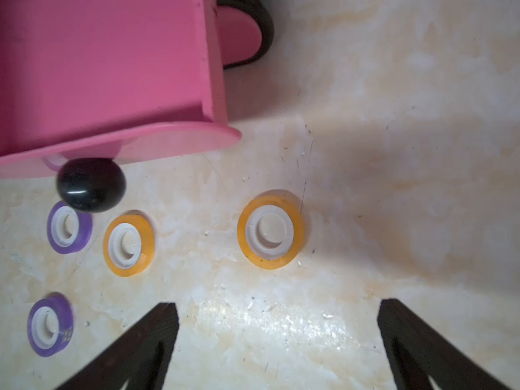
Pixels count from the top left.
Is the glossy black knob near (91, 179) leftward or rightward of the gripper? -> Left
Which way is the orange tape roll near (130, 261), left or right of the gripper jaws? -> Left
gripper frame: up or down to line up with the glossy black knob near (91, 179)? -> Up
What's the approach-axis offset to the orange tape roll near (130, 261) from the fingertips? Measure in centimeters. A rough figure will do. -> 10 cm
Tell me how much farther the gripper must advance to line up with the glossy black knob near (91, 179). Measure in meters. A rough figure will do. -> 0.05 m
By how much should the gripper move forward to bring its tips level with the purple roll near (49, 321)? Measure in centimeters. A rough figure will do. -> 9 cm
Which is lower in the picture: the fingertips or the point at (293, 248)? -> The fingertips
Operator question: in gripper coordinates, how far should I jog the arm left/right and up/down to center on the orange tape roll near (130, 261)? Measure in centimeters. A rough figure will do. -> 14 cm to the left; 6 cm down
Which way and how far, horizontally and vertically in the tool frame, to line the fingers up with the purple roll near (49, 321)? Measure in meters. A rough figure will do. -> 0.25 m to the left; 0.14 m down
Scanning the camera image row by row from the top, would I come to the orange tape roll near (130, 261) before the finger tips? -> Yes
